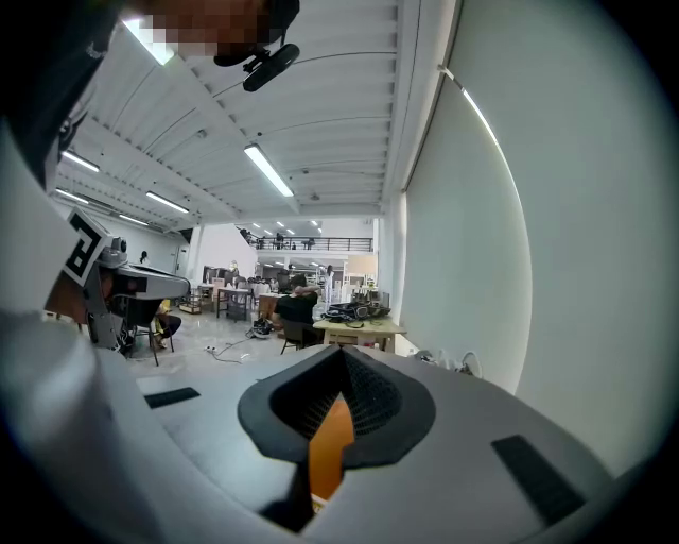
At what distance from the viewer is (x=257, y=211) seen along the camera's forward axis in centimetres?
368.7

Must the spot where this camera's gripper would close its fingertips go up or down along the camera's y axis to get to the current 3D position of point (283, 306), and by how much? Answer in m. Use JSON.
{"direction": "down", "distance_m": 0.368}

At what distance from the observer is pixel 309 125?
1.467 m

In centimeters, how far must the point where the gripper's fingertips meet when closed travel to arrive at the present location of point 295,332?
178.9

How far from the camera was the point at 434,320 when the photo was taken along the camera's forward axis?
3.883 ft

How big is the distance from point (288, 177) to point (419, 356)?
3.017m

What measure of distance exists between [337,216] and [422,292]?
98.59 inches

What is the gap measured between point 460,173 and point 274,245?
452.2 centimetres

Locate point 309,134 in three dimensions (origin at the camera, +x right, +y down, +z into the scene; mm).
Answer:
(-384, -1591, 1590)

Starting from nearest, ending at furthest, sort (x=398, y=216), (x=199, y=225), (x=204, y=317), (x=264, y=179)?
(x=398, y=216) → (x=264, y=179) → (x=204, y=317) → (x=199, y=225)

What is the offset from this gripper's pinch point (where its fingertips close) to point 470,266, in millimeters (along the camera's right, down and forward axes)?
(729, -64, 661)

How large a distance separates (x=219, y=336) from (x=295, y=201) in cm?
293.0

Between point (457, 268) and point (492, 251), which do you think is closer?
point (492, 251)

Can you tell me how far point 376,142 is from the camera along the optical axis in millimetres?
1689

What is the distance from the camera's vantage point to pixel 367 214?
10.593 feet

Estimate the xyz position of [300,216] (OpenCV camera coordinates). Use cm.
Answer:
(-91.6, -116.9, 349.4)

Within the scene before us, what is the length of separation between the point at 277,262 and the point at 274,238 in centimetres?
71.2

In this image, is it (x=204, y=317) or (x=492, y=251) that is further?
(x=204, y=317)

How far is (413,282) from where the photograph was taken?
1.759m

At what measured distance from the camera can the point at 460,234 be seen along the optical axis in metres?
0.857

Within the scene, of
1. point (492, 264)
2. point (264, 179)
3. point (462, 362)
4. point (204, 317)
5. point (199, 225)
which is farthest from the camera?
point (199, 225)

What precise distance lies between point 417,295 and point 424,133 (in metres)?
1.597

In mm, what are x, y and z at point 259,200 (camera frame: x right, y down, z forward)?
(-1831, -1514, 3239)

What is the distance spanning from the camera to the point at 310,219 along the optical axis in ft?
11.780

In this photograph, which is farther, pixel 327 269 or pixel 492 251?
pixel 327 269

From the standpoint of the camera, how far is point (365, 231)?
439.6 centimetres

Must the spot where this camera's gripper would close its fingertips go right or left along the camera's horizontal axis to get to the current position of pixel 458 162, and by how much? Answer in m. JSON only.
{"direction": "right", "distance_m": 0.740}
